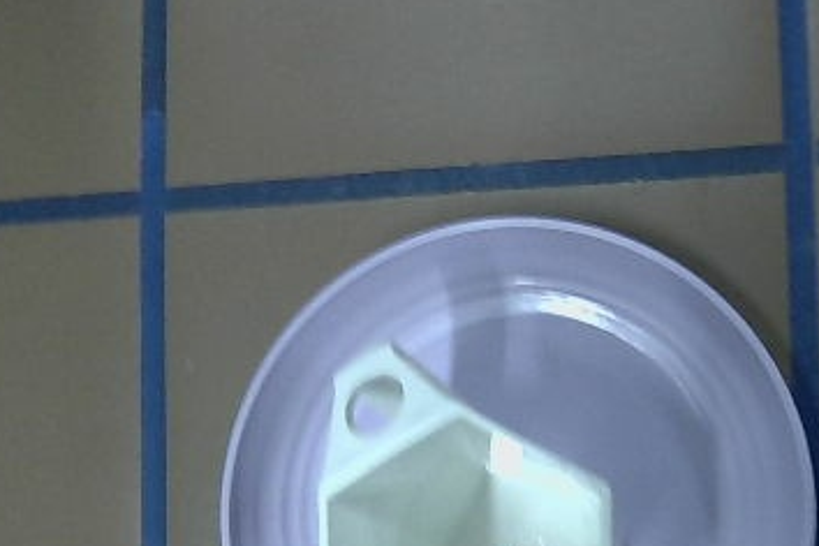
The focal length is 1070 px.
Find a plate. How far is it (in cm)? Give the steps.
Position in the image: (577, 336)
Edges: (223, 515), (813, 515)
Size in pixels = 813 - 223 = 590 px
Physical size: about 20.3 cm
Depth = focal length * physical size / size in pixels = 1070 * 20.3 / 590 = 36.8 cm
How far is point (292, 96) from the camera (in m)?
0.40
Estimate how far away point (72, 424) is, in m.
0.41
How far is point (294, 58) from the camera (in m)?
0.40
